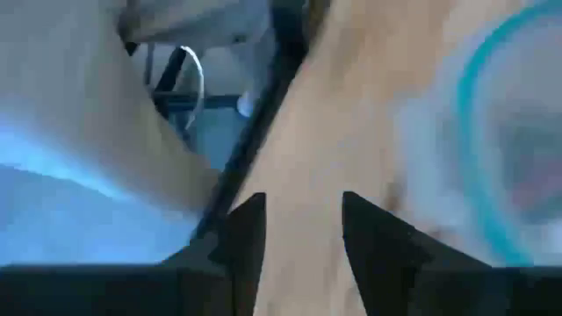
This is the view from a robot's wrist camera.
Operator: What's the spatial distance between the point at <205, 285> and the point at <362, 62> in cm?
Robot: Around 21.9cm.
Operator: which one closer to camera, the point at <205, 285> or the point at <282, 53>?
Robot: The point at <205, 285>.
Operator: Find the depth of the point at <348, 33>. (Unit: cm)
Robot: Around 23.1cm.
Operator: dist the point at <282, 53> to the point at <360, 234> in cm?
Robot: Around 18.6cm.
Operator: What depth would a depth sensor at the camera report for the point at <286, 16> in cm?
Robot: Around 21.3cm.
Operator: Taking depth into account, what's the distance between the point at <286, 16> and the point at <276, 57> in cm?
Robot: Around 3.3cm.
